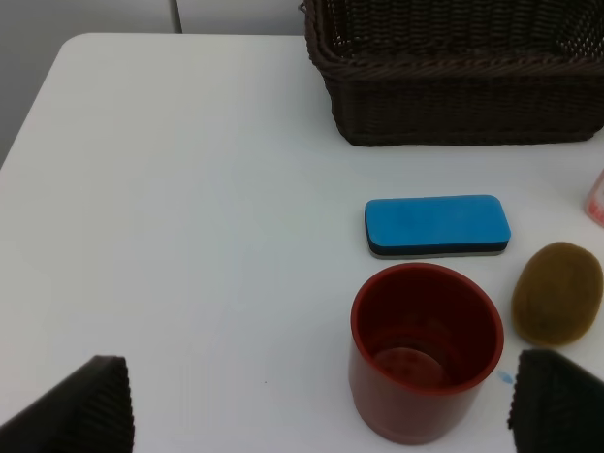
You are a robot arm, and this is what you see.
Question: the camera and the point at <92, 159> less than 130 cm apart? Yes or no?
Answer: yes

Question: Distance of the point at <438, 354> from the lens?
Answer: About 40.8 cm from the camera.

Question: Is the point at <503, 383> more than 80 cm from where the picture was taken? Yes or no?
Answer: no

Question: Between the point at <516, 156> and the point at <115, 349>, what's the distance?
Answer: Straight line: 39.3 cm.

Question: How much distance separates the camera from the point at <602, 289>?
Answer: Maybe 41.3 cm.

